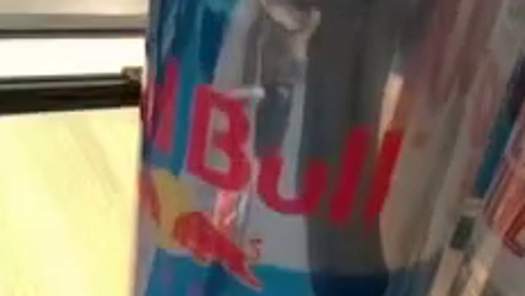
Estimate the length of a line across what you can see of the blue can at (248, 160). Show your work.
Physical size ≈ 4.2 cm
Edge pixels: (142, 153), (443, 174)
Apparent size = sqrt((443 - 142)^2 + (174 - 153)^2) = 302 px
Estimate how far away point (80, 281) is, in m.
0.188
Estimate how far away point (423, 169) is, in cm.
10.0
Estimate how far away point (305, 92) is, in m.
0.089
